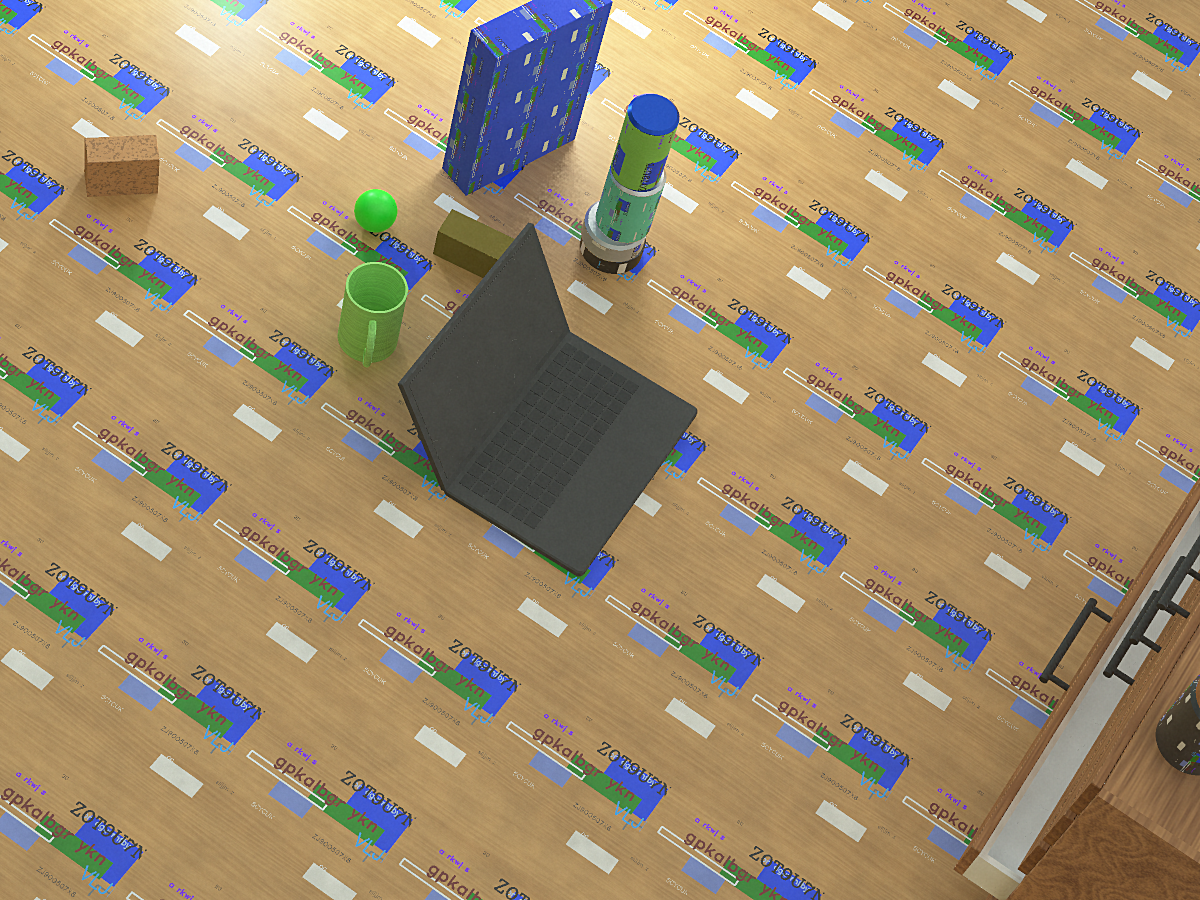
is the laptop @ column 537, row 415 closer than 2 m to the camera no
Estimate how far from the lens the ball @ column 375, row 210 is. Measure in m. Leave out the unit. 3.3
What's the z-distance of the spot at pixel column 145, row 169 from the camera, in m? Leave out the unit. 3.2
Tell me the distance from the viewpoint to the mug @ column 372, row 312. Measure in m. Leave out the unit. 3.1
Quick check: how far is the block @ column 470, row 243 from the mug @ column 372, row 312, in m? Leave out the unit. 0.2
What's the range from the camera to the block @ column 470, row 243, in m? Leave out the unit. 3.3
Of the spot at pixel column 467, row 334 and the spot at pixel column 919, row 94, which has the smaller depth? spot at pixel column 467, row 334
